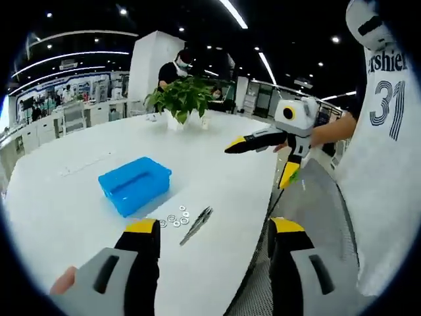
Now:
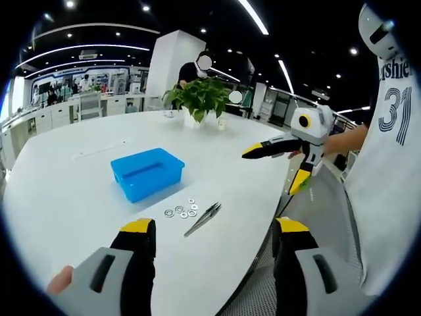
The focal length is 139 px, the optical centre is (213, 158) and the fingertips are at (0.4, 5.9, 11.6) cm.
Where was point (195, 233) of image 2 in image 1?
[190, 240]
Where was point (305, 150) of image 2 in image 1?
[291, 143]
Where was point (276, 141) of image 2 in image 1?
[260, 134]
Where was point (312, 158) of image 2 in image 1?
[299, 150]
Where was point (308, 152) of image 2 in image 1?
[295, 144]
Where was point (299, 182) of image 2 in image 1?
[289, 174]
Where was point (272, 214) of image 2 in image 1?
[264, 211]
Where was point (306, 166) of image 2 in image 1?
[294, 159]
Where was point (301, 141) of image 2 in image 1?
[286, 134]
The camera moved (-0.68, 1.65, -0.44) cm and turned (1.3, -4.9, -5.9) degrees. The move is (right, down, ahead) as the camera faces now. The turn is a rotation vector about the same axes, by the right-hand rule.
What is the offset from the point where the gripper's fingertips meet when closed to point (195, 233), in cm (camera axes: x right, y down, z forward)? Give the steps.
Same point in image 1: (190, 240)
Lens distortion: too large to triangulate
Depth by eye ≈ 23.5 cm
Right of the camera ≈ -3.3 cm
Down from the camera ≈ 14.1 cm
From the fingertips = (right, down, depth) - fingertips = (-3.3, 14.1, 23.5) - (0.4, 5.9, 11.6) = (-3.7, 8.2, 11.9) cm
Between the fingers? no
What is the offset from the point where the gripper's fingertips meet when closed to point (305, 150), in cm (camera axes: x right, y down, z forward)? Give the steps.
Same point in image 1: (291, 143)
Lens distortion: too large to triangulate
Depth by eye ≈ 23.5 cm
Right of the camera ≈ 18.6 cm
Down from the camera ≈ -1.7 cm
From the fingertips = (right, down, depth) - fingertips = (18.6, -1.7, 23.5) - (0.4, 5.9, 11.6) = (18.2, -7.6, 11.9) cm
Between the fingers? no
